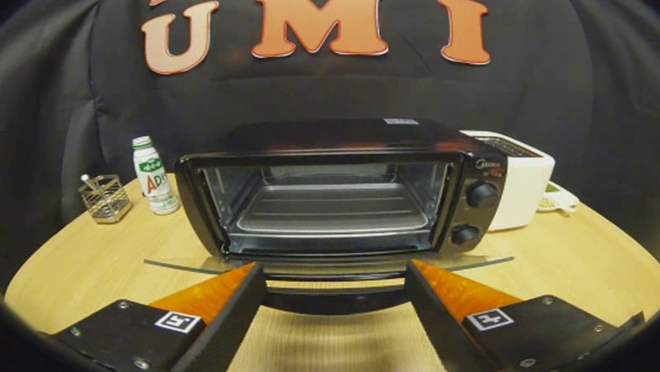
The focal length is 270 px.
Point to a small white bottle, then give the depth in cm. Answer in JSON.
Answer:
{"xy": [156, 177], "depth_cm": 44.5}

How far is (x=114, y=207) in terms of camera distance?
0.44 meters

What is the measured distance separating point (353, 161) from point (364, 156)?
0.01 m

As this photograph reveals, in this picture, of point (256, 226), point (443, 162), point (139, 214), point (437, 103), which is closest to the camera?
point (443, 162)

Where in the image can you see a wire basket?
(105, 196)

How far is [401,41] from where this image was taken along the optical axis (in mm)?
635

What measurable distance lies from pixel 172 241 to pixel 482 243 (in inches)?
19.52

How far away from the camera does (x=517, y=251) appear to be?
324 millimetres

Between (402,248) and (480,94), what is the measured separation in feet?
2.17

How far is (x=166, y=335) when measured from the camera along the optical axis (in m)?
0.07

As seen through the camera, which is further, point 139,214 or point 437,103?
point 437,103

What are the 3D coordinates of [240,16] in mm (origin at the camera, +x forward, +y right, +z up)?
(611, -268, 566)

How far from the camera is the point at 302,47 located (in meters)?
0.66

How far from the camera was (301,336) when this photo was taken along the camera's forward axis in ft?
0.78

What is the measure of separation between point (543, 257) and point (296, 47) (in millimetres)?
794

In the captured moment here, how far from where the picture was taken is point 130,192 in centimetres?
57.7

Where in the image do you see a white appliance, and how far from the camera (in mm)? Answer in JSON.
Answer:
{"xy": [522, 184], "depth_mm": 322}

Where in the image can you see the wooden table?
[81,272]

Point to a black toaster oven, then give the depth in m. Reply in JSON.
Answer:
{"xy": [338, 196], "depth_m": 0.405}

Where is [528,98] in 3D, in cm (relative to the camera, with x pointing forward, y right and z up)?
(66.8, 65.5, 32.5)

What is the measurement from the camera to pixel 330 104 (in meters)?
0.74

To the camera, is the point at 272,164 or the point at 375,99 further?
the point at 375,99
